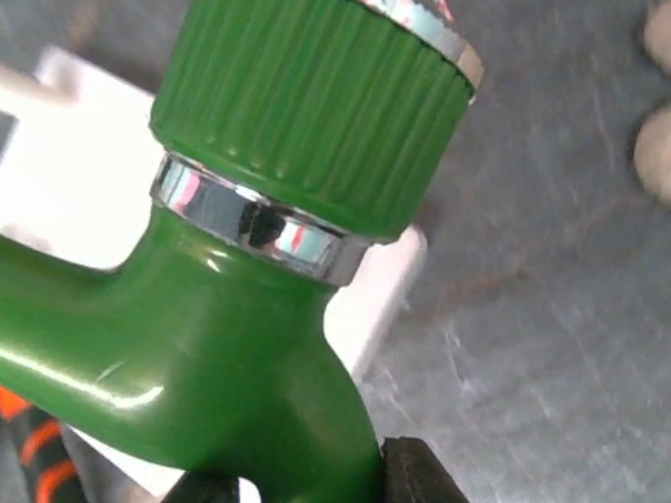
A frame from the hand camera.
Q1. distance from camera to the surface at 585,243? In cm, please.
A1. 17.8 centimetres

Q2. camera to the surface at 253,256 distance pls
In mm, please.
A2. 77 millimetres

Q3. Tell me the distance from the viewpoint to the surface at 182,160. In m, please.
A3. 0.077 metres

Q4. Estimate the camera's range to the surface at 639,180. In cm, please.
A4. 17.6 centimetres

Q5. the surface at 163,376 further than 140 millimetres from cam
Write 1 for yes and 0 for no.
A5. 0

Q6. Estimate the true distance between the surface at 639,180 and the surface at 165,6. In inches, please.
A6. 6.8 inches

